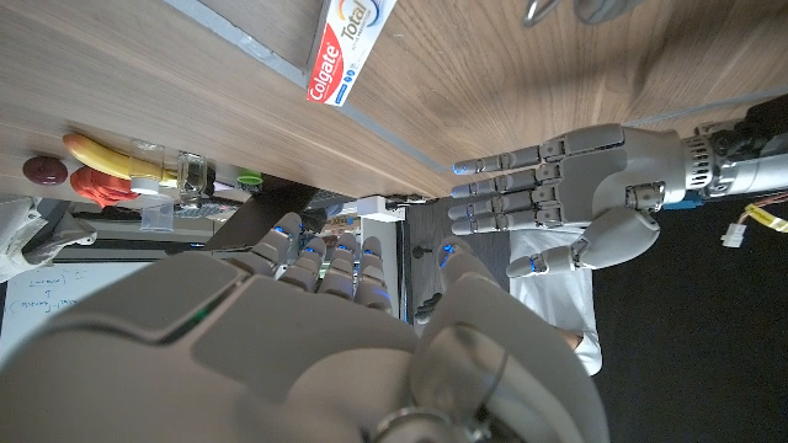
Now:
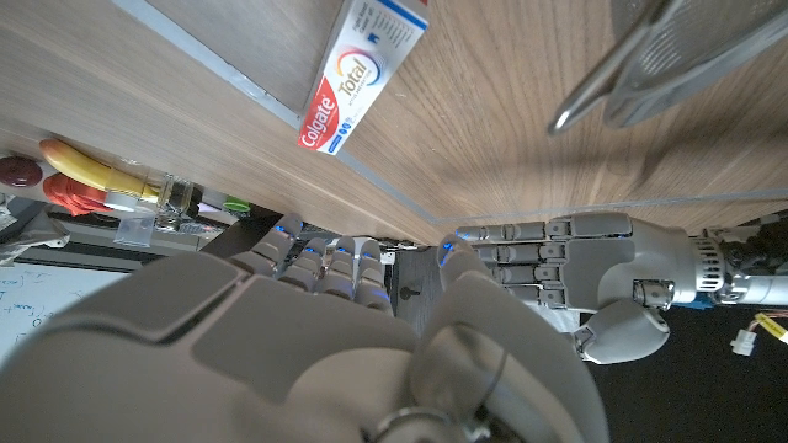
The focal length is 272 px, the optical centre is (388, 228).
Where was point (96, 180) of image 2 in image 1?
[118, 169]
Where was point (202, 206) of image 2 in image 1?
[217, 185]
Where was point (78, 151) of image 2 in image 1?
[97, 144]
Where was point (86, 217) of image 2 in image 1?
[110, 211]
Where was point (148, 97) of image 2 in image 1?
[163, 73]
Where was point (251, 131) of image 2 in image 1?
[260, 94]
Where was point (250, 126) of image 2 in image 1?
[258, 89]
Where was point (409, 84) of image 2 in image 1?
[405, 22]
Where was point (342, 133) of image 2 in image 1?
[347, 81]
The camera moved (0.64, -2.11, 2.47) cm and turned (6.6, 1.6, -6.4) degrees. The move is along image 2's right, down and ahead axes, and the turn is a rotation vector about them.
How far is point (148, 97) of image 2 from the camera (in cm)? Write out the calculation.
In image 1: (163, 73)
Lens distortion: small, but non-square pixels can throw off triangulation
Depth by eye ≈ 23.1 cm
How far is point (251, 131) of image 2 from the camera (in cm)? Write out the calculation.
In image 1: (260, 94)
Lens distortion: small, but non-square pixels can throw off triangulation
Depth by eye ≈ 26.8 cm
